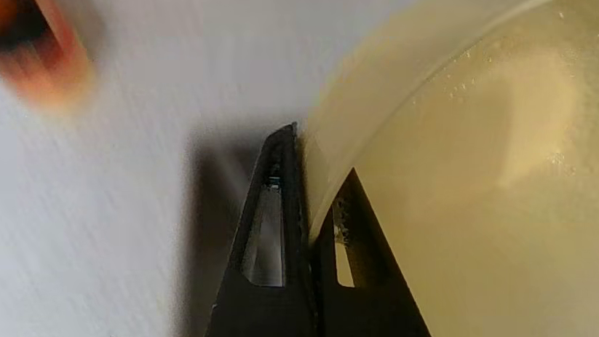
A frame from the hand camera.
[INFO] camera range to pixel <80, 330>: 24.1 cm
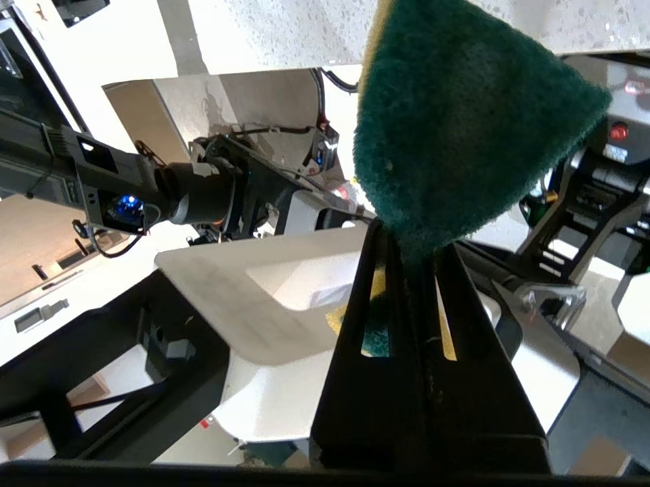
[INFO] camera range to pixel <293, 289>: 37.3 cm
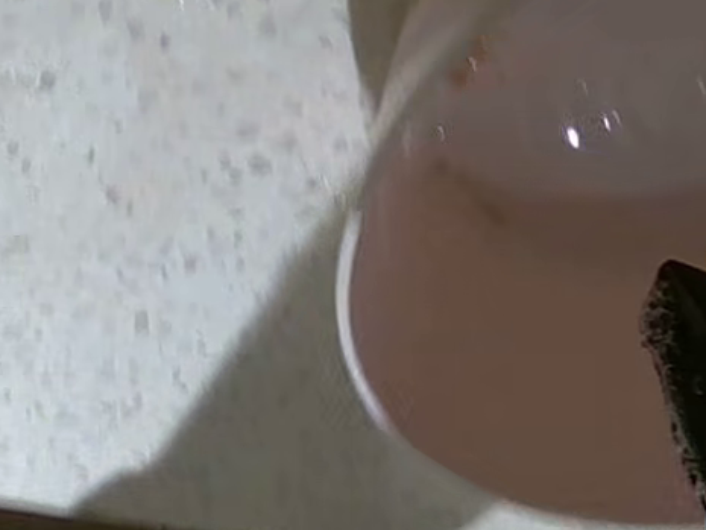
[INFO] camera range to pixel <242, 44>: 17.0 cm
